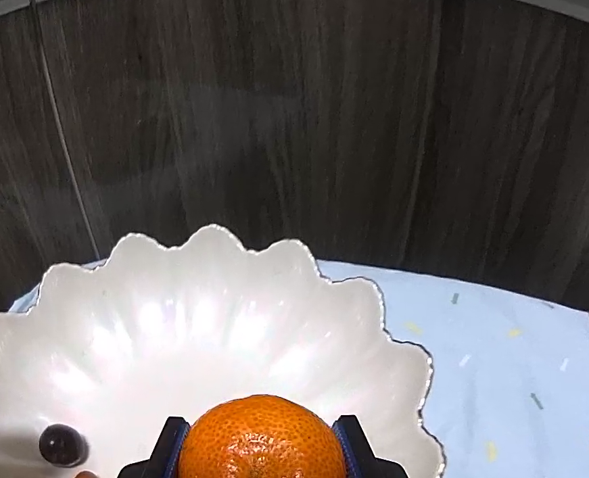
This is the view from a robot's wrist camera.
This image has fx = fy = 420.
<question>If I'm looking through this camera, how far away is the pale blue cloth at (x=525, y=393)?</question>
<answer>10.5 inches</answer>
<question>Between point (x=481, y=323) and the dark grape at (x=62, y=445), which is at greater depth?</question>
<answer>point (x=481, y=323)</answer>
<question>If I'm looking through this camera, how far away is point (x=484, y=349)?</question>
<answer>11.9 inches</answer>
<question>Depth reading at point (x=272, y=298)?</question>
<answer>11.4 inches</answer>
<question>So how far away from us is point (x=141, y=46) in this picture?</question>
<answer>13.3 inches</answer>
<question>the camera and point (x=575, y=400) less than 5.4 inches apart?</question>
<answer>no</answer>
